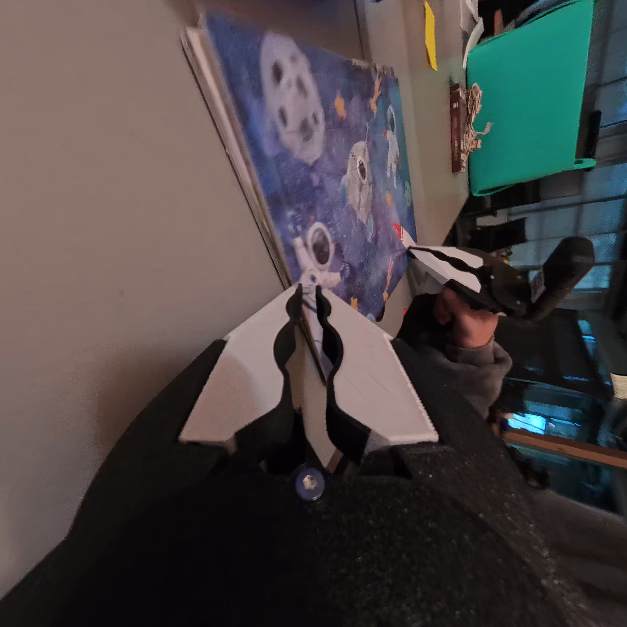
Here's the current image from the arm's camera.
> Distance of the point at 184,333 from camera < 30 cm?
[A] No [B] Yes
B
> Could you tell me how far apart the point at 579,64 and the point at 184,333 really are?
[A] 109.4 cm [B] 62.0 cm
A
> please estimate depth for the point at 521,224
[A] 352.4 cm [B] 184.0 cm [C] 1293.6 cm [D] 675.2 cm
A
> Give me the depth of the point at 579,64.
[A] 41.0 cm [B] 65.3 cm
B
